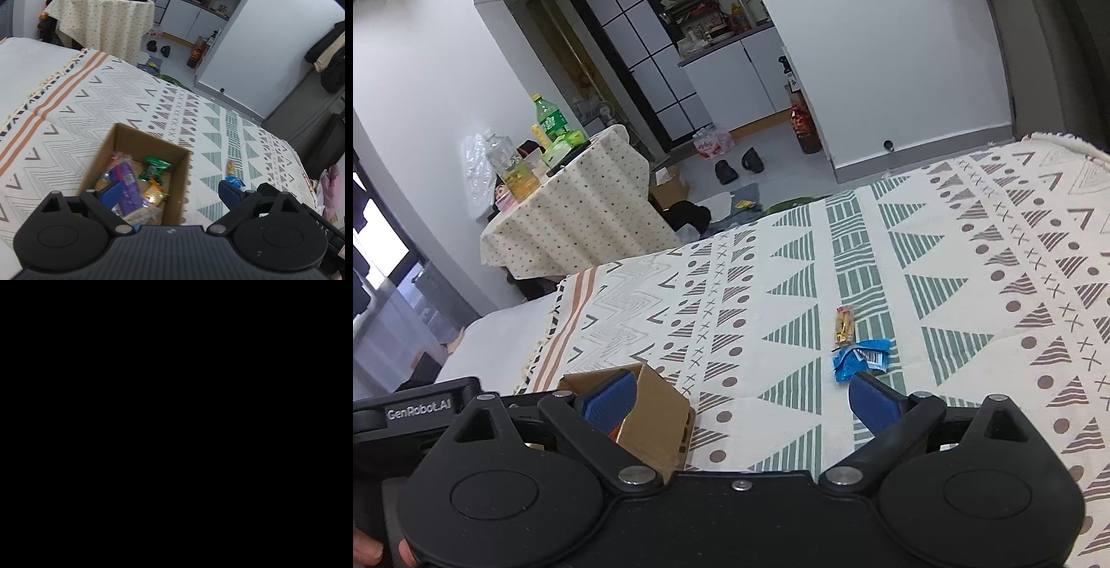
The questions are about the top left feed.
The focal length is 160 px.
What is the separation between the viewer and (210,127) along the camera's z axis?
1.774ft

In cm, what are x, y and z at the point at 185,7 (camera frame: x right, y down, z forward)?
(22.6, -204.6, 177.0)

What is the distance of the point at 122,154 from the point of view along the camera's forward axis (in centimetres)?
33.4

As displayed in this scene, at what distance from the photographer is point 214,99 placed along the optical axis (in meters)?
1.552

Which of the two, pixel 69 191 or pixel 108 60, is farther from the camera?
pixel 108 60

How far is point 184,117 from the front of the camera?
51.9 centimetres

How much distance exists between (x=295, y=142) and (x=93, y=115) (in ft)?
4.966

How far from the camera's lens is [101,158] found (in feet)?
0.848

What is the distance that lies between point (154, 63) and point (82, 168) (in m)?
1.545

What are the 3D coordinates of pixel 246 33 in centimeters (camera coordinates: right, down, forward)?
(65.2, -95.0, 102.2)

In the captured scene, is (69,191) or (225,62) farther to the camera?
(225,62)

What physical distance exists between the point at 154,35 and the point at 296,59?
6.332ft

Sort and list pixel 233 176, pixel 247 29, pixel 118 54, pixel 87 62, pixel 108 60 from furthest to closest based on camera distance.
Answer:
1. pixel 247 29
2. pixel 118 54
3. pixel 108 60
4. pixel 87 62
5. pixel 233 176

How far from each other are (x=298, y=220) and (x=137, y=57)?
944 mm

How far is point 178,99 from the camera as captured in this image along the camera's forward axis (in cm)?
56.4

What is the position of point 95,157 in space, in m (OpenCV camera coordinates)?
(-0.117, 0.022, 0.230)

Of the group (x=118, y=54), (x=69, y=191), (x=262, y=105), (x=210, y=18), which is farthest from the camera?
(x=210, y=18)

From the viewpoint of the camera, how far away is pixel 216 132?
1.759ft

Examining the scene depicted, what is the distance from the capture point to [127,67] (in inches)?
22.06

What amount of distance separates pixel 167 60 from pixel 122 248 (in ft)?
6.452

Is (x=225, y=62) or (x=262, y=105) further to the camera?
(x=262, y=105)

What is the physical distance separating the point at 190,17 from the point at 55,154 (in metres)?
2.586

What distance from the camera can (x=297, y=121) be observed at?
3.762 feet
